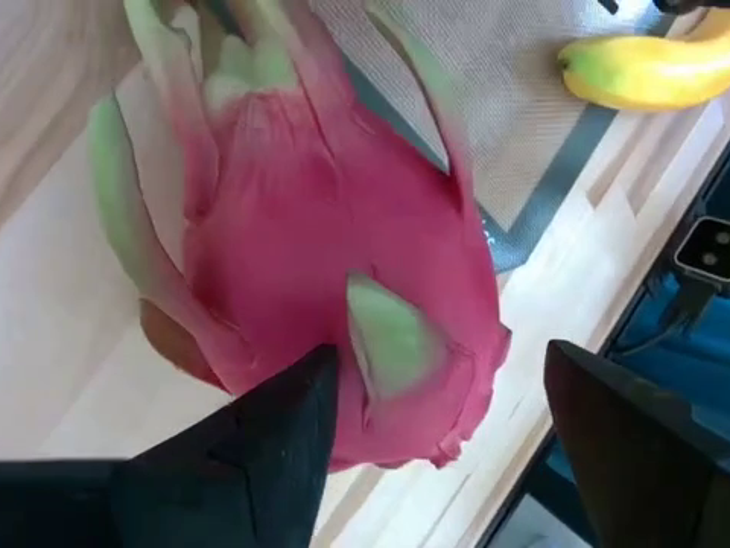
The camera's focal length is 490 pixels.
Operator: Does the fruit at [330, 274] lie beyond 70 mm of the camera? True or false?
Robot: true
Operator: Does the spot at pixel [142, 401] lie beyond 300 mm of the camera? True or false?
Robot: false
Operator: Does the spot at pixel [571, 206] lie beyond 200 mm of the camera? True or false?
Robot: true
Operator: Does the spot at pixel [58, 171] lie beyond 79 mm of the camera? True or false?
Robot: true
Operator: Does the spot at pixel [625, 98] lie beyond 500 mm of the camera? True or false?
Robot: false
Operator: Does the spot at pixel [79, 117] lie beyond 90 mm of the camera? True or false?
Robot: true
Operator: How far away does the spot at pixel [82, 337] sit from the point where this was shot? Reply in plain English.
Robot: Estimated at 156 mm.
